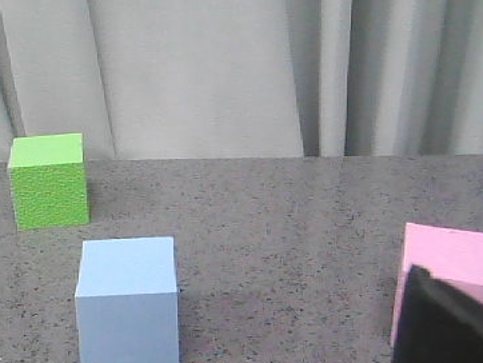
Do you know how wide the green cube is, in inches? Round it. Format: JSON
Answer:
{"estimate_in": 2}
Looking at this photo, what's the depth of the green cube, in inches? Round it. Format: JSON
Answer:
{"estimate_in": 21}
